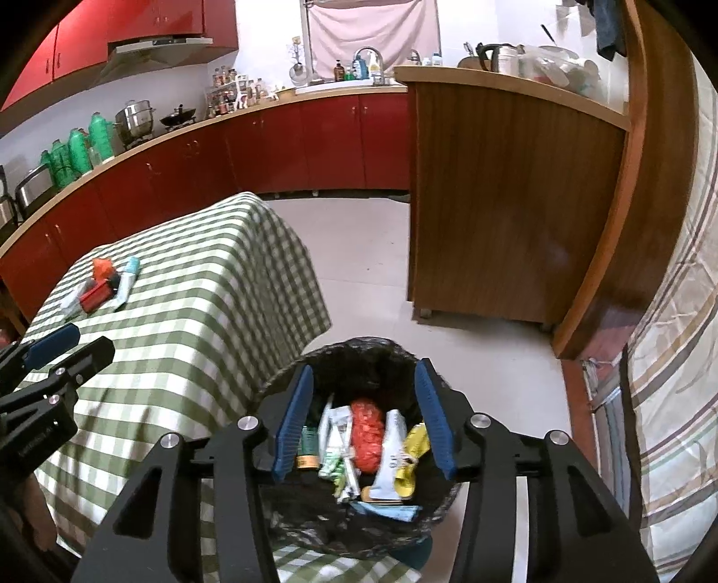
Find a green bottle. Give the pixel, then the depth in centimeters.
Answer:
(308, 446), 28.4 centimeters

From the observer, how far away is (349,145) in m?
1.54

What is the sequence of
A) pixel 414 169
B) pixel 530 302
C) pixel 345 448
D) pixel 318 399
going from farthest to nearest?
pixel 530 302 → pixel 414 169 → pixel 318 399 → pixel 345 448

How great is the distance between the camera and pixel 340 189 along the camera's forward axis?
1.95 meters

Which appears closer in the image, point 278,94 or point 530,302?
point 530,302

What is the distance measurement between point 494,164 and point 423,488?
630 mm

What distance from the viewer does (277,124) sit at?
59.26 inches

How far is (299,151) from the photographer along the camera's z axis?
1627mm

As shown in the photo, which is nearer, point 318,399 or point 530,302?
point 318,399

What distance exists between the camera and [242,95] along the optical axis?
64.63 inches

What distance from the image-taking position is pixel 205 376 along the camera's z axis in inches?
7.22

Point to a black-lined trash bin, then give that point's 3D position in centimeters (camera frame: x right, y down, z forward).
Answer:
(359, 354), at (-0.4, 5.5, 28.9)

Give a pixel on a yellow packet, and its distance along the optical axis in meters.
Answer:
(411, 453), 0.243 meters

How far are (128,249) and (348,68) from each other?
86.01 inches

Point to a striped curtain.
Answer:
(673,358)

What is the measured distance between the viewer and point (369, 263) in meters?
1.22

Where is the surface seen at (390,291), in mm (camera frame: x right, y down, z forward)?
(107, -39, 1072)

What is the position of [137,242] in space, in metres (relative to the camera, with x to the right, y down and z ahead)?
(-0.391, -0.102, 0.349)

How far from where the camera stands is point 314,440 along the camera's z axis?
0.29 metres

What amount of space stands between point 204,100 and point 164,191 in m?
1.30

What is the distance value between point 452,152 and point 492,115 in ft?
0.44
